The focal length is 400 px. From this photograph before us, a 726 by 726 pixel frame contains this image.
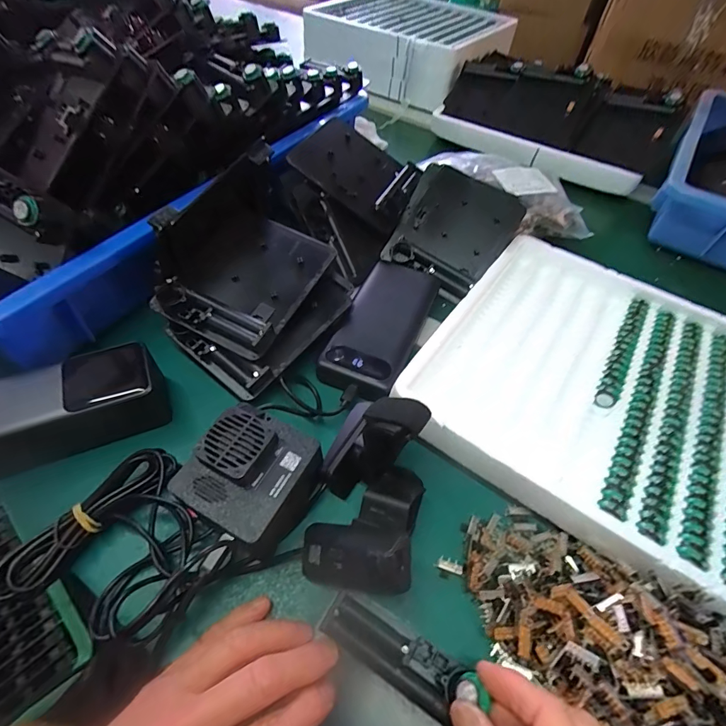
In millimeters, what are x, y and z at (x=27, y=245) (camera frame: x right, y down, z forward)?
(-251, -88, 297)

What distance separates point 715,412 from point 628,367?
71mm

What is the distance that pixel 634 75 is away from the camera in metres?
1.493

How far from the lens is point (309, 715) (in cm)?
20.1

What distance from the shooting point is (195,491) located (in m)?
0.247

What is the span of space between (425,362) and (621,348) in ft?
0.626

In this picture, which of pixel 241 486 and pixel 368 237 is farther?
pixel 368 237

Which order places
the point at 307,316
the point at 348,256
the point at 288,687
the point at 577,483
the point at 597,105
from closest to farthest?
1. the point at 288,687
2. the point at 577,483
3. the point at 307,316
4. the point at 348,256
5. the point at 597,105

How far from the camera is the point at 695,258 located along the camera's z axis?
49.1 cm

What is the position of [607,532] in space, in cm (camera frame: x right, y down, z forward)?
(15.7, 10.9, 25.5)

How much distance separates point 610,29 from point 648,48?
0.152m

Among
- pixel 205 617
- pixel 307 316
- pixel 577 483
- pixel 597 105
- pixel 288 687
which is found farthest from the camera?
pixel 597 105

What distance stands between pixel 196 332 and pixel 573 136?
620 millimetres

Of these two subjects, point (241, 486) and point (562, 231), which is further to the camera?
point (562, 231)

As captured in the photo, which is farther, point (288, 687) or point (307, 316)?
point (307, 316)

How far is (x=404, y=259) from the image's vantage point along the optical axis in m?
0.429

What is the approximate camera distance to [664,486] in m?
0.280

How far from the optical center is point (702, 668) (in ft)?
0.662

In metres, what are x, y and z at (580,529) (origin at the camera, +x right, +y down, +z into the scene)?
(0.145, 0.111, 0.265)

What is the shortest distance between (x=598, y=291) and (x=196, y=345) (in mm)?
408

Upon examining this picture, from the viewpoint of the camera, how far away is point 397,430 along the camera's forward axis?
245mm

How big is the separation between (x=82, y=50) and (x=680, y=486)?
53.9 centimetres

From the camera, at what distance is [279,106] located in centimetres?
44.3
